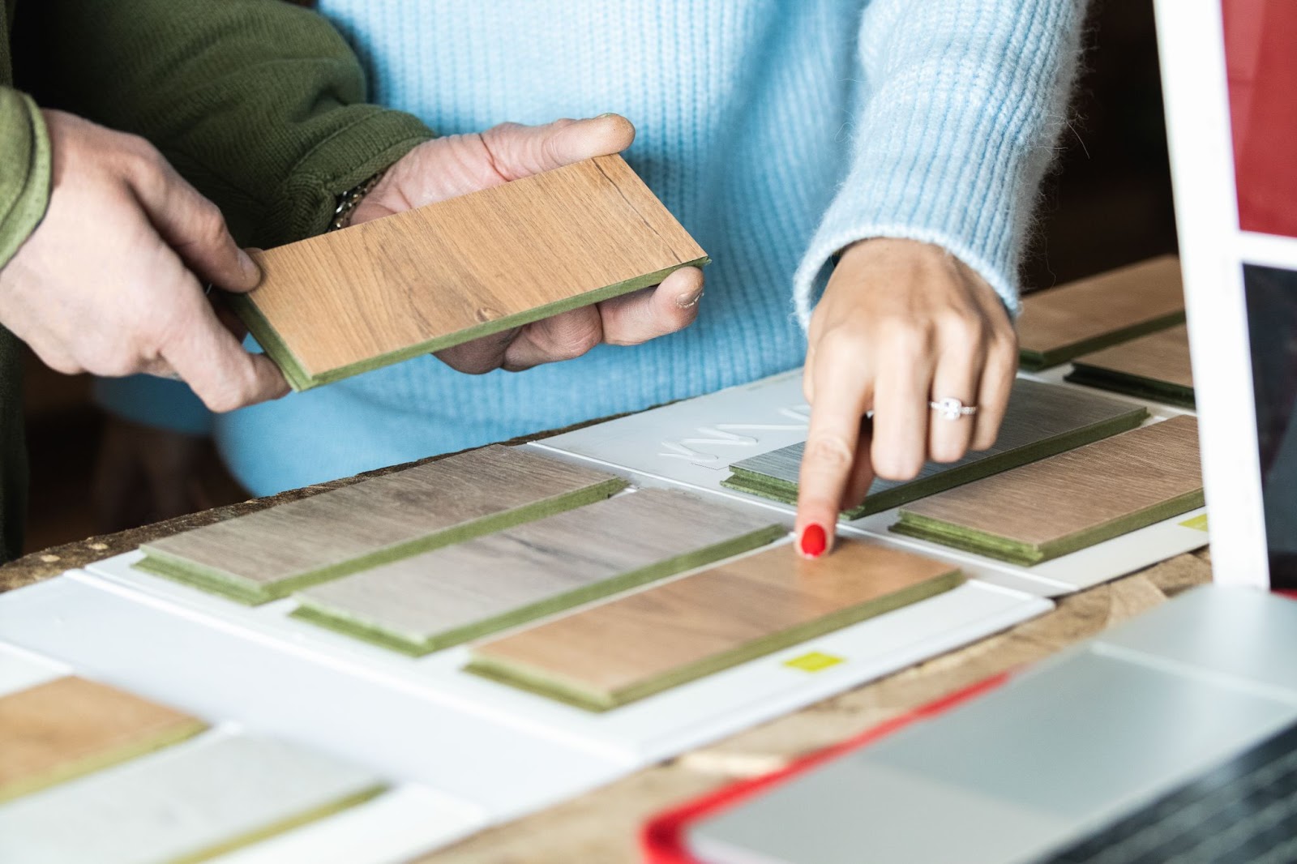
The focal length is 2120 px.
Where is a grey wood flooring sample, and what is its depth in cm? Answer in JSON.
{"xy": [374, 523], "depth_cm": 84.6}
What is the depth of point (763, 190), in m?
1.13
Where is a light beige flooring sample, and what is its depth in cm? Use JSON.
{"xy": [706, 620], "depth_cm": 75.1}
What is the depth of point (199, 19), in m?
1.05
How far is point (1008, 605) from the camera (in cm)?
77.7
